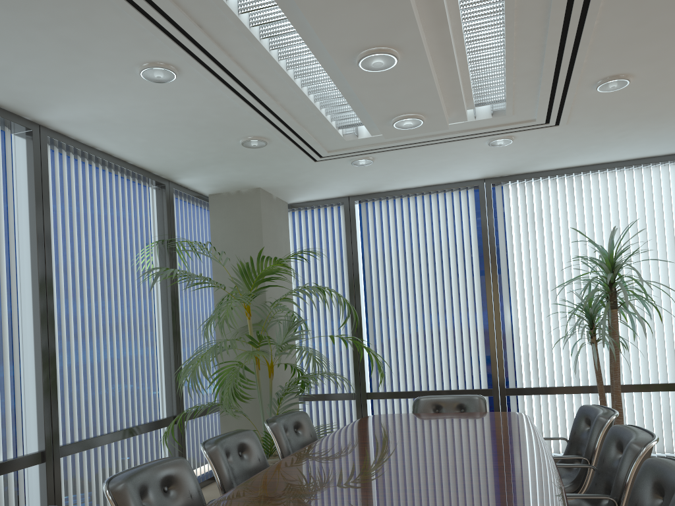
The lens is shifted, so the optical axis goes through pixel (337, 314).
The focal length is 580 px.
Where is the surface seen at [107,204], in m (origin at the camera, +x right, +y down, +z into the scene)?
(-1.92, -0.92, 4.85)

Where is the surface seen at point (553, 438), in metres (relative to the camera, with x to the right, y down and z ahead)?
(1.55, 0.89, 4.18)

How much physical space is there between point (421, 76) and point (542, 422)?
422 cm

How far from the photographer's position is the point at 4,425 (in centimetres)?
380

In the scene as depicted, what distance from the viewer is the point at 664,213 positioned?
5.88 m

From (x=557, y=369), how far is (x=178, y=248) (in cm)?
416

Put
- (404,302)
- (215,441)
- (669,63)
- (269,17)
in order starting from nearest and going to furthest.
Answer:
(269,17) → (215,441) → (669,63) → (404,302)

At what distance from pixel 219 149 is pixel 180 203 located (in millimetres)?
1440

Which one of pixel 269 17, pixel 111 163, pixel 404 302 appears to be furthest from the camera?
pixel 404 302

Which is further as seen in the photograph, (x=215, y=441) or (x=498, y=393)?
(x=498, y=393)

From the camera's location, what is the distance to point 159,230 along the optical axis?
219 inches

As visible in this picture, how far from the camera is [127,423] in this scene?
500 cm

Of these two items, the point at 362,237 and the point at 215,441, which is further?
the point at 362,237

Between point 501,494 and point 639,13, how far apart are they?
2592mm

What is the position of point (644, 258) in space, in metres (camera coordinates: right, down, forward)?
(3.12, -0.57, 5.91)

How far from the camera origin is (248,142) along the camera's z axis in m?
4.62

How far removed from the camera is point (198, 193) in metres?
6.14

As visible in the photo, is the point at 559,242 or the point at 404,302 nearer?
the point at 559,242

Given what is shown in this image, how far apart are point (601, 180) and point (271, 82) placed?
3.98 meters

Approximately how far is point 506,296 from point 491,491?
13.6ft

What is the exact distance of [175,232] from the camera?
19.2 feet

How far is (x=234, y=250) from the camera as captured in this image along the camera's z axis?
20.2ft

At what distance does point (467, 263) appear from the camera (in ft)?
21.0
